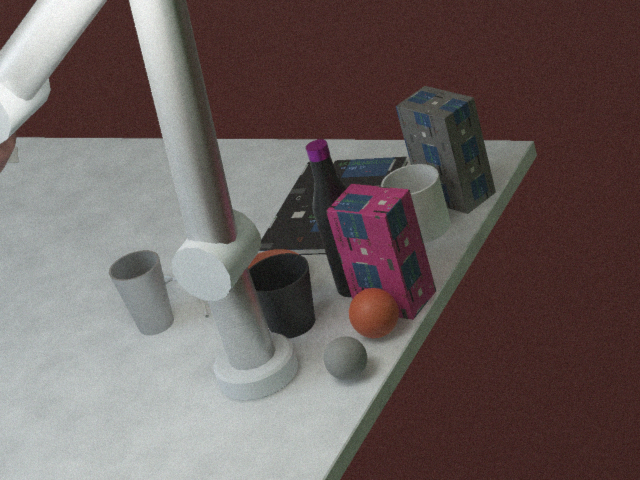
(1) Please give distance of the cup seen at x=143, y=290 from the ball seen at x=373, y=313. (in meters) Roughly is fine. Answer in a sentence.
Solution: The distance separating the cup seen at x=143, y=290 and the ball seen at x=373, y=313 is roughly 0.3 m.
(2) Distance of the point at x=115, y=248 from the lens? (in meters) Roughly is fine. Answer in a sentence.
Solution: The point at x=115, y=248 lies at roughly 2.5 m from the camera.
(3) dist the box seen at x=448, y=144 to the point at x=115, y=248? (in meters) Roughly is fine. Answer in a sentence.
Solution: The direct distance between the box seen at x=448, y=144 and the point at x=115, y=248 works out to 0.6 m.
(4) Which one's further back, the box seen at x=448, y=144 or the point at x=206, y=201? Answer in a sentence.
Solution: Seen from the camera, of the box seen at x=448, y=144 and the point at x=206, y=201 the further one is the box seen at x=448, y=144.
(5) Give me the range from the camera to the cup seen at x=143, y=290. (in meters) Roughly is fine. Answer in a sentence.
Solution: The camera is separated from the cup seen at x=143, y=290 by 2.2 m.
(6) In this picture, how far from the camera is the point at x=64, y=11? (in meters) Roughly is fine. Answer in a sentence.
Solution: The z-distance from the camera to the point at x=64, y=11 is 1.8 m.
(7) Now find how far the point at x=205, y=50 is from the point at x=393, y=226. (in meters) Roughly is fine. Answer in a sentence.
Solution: The vector from the point at x=393, y=226 to the point at x=205, y=50 has a length of 3.5 m.
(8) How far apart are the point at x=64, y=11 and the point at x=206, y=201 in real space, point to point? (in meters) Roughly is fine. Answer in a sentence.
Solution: Between the point at x=64, y=11 and the point at x=206, y=201, the distance is 0.3 m.
